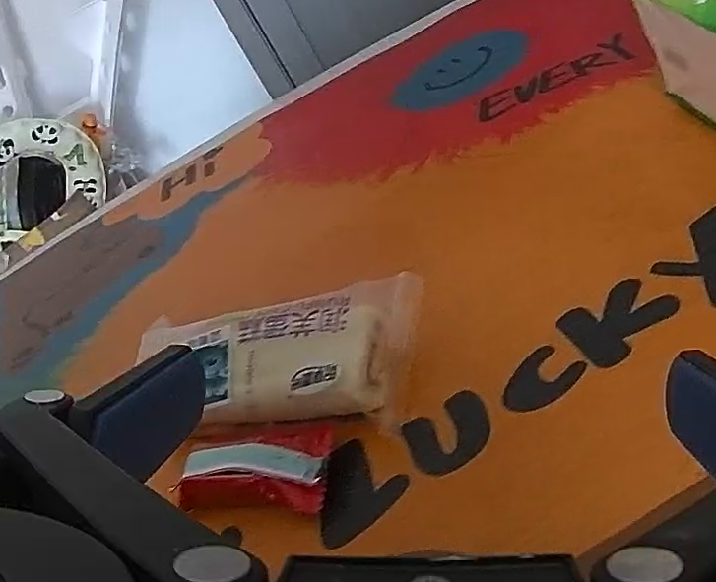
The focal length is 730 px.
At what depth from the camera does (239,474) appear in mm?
245

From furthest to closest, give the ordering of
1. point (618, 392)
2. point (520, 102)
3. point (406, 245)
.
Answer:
point (520, 102), point (406, 245), point (618, 392)

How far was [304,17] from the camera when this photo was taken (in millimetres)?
1842

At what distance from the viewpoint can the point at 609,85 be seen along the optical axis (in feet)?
1.118

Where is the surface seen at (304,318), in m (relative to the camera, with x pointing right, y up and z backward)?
(-0.019, -0.010, -0.265)

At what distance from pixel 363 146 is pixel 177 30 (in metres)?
1.567

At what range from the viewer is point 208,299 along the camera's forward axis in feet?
1.252

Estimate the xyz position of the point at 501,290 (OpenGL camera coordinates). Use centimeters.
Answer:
(5.4, 0.0, -27.4)

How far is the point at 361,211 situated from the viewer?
370 mm

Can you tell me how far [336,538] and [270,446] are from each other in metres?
0.041

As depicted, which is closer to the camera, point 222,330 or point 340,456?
point 340,456

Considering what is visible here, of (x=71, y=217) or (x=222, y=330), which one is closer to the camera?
(x=222, y=330)

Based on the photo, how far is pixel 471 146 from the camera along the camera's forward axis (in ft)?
1.195

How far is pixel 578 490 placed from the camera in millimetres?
195

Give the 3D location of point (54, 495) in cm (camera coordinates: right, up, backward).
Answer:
(-3.4, -2.3, -7.5)

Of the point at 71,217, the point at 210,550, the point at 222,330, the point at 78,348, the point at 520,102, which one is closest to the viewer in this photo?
the point at 210,550

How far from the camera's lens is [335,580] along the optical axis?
0.061 meters

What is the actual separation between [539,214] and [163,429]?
0.691 ft

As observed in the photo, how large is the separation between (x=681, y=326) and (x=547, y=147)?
0.138 metres

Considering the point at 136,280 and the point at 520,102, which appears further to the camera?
the point at 136,280

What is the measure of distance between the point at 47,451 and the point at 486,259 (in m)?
0.231

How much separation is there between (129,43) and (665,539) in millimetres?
1959

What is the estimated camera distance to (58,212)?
167.7cm
